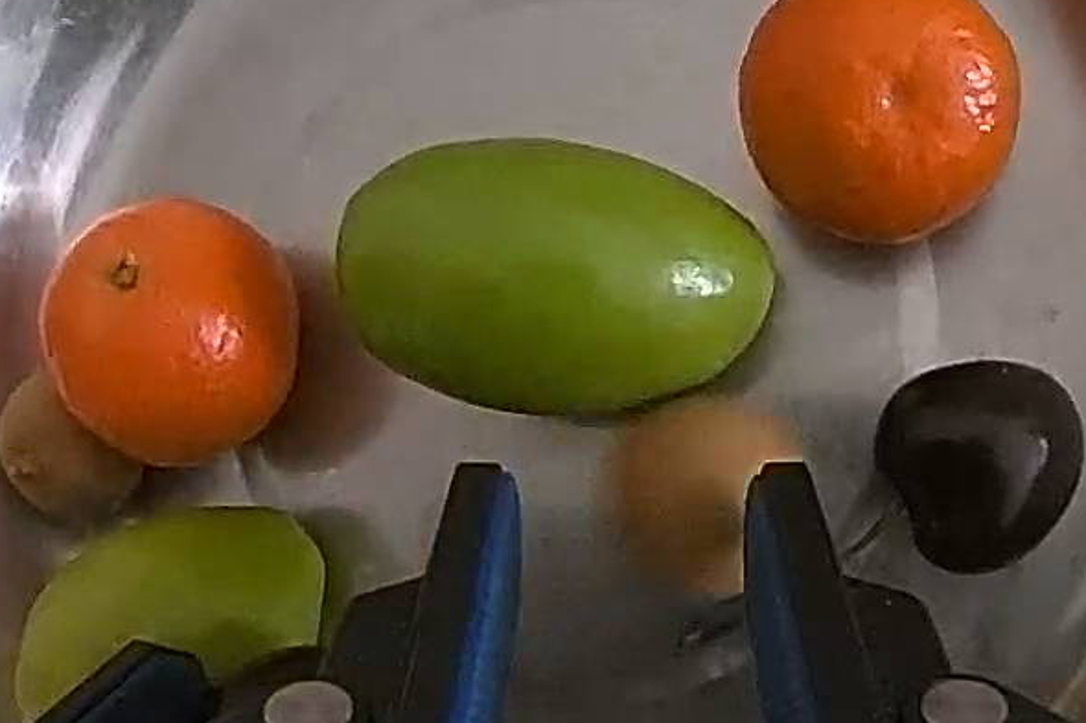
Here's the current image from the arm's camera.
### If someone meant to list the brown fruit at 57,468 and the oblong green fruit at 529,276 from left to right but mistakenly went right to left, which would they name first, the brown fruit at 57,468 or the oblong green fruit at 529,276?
the oblong green fruit

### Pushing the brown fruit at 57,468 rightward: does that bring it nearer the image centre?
yes

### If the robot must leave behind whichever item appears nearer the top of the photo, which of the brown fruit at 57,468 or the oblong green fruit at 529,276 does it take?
the brown fruit

